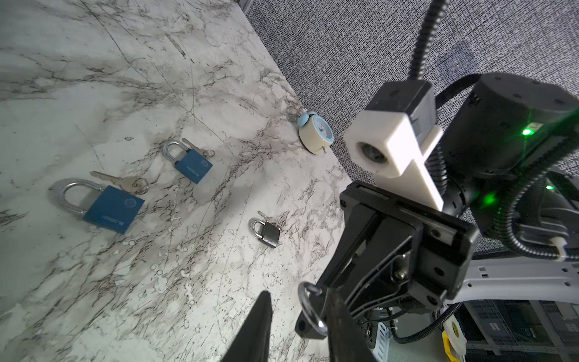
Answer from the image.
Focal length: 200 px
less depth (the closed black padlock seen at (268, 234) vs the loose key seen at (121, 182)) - The loose key.
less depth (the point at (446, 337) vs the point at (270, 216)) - The point at (270, 216).
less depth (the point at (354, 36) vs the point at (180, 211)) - The point at (180, 211).
